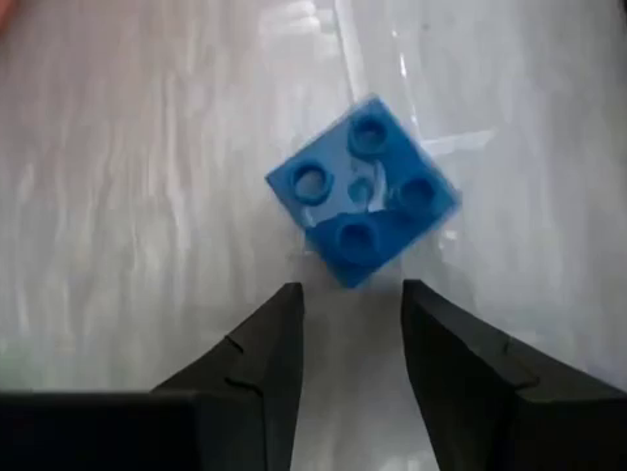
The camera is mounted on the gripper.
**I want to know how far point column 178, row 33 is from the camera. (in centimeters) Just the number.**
12.1

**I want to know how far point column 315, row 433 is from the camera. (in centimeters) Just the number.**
10.8

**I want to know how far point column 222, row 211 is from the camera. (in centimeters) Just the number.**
11.5

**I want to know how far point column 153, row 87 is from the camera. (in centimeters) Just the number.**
12.0

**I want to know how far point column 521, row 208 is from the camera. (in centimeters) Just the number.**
11.0

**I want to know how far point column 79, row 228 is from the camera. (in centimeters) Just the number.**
11.7

